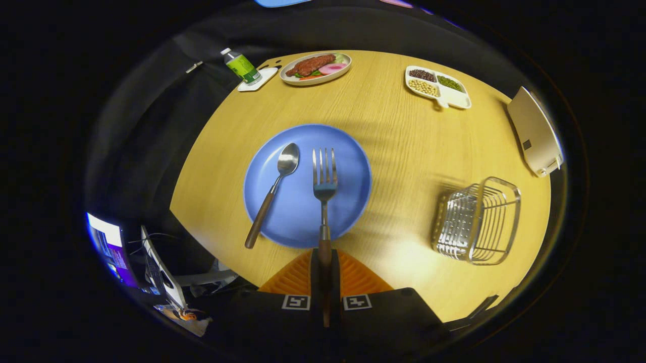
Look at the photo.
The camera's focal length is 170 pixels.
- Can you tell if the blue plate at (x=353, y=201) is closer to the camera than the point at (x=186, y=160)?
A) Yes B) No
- A)
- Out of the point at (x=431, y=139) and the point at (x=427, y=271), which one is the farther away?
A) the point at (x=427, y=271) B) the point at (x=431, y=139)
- B)
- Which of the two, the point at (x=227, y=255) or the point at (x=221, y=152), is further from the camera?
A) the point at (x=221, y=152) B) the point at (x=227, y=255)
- A)
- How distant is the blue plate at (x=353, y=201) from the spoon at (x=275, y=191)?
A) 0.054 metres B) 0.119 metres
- B)
